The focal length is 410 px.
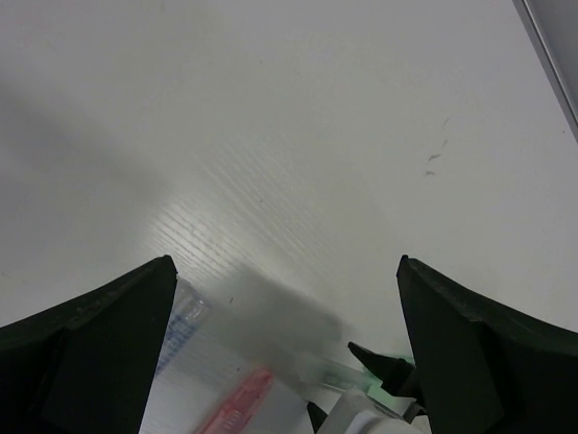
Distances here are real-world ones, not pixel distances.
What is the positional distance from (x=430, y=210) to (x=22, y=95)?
13.89 inches

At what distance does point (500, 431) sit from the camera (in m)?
0.074

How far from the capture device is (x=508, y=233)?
48.7 cm

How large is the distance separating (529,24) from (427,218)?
0.285m

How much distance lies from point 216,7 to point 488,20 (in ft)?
1.028

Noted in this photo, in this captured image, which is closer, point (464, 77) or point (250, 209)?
point (250, 209)

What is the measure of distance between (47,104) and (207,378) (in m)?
0.215

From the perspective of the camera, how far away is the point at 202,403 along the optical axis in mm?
311

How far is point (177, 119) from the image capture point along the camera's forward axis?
11.12 inches

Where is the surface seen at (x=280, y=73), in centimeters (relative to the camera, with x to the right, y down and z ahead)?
(-0.7, -11.2, 31.7)

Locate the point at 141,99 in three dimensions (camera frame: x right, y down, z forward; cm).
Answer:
(-9.7, -7.7, 27.0)

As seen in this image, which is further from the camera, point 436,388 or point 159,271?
point 159,271

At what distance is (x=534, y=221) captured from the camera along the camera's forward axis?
0.514 meters

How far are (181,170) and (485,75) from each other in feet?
1.154

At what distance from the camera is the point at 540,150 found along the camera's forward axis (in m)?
0.507

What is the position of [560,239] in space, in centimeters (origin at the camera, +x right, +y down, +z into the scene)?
(37.8, 3.1, 55.1)

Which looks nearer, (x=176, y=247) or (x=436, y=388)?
(x=436, y=388)

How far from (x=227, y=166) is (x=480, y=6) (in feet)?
1.102

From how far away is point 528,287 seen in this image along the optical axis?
1.710 feet

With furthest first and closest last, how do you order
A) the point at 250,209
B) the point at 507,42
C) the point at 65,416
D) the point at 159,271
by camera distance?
the point at 507,42, the point at 250,209, the point at 159,271, the point at 65,416

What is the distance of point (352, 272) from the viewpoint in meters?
0.372

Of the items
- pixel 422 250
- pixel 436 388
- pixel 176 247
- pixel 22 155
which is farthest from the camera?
pixel 422 250

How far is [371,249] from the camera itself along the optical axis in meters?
0.381
